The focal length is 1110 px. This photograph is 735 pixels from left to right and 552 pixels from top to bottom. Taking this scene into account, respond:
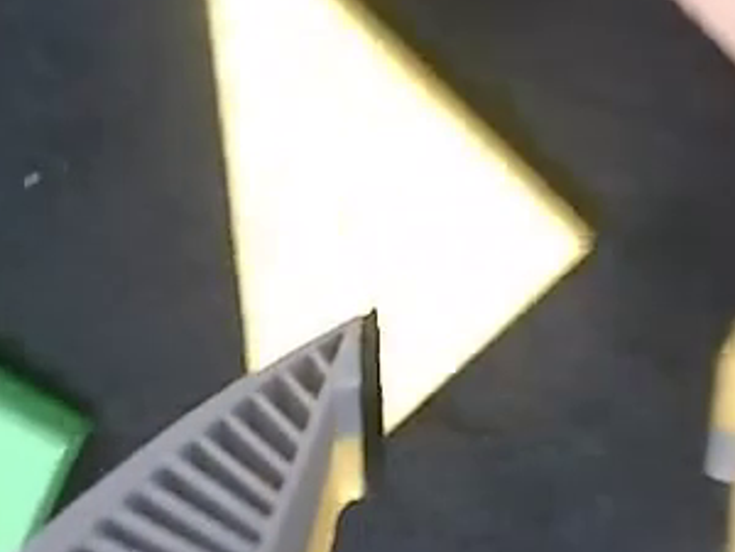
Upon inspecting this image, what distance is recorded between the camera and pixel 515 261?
15.3 cm

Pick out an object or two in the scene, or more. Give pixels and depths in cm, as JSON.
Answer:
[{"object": "yellow triangle", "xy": [346, 197], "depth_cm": 15.6}]

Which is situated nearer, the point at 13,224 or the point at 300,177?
the point at 300,177

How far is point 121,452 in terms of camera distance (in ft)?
0.620

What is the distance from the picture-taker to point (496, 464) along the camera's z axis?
17.3 centimetres

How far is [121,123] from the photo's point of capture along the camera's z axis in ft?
0.552

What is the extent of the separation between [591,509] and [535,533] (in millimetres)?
10

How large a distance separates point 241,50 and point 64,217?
0.147 ft

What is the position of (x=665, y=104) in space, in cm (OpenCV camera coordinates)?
(4.0, -2.3, 14.8)

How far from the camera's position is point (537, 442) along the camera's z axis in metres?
0.170

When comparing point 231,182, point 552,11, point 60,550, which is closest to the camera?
point 60,550

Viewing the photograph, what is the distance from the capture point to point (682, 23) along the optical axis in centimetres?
14.4

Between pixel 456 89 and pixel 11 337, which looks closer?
pixel 456 89

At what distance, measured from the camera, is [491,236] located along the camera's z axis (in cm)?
15.3

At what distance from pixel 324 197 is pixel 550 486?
0.188 feet

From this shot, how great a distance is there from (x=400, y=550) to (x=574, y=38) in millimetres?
86

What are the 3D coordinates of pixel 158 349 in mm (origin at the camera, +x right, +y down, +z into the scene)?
(-33, 11, 180)

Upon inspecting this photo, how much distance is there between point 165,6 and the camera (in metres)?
0.160
